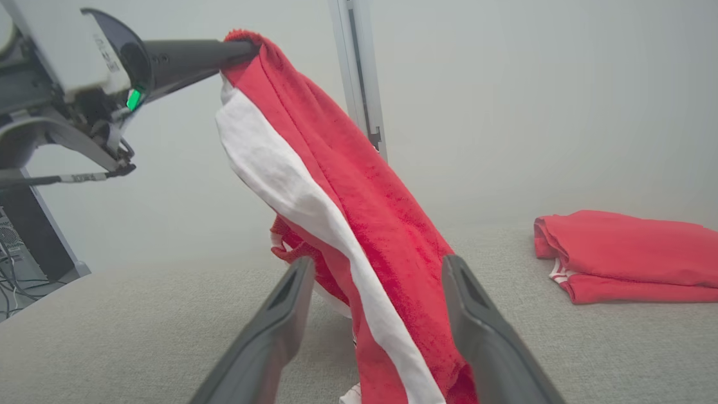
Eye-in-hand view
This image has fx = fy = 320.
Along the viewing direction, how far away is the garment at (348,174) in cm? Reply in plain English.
Estimated at 20.1 cm.
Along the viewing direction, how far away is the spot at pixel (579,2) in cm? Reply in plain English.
Estimated at 59.8 cm.
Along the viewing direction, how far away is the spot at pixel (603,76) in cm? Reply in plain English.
Estimated at 62.4 cm.
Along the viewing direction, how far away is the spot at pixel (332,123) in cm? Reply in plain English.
Estimated at 21.9 cm.
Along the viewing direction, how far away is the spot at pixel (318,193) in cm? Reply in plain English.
Estimated at 17.1 cm.
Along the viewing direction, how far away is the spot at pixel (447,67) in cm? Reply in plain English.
Estimated at 67.7 cm.
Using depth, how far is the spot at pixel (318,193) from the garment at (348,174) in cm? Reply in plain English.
My estimate is 3.6 cm.
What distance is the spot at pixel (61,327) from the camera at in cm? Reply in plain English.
It's about 38.4 cm away.
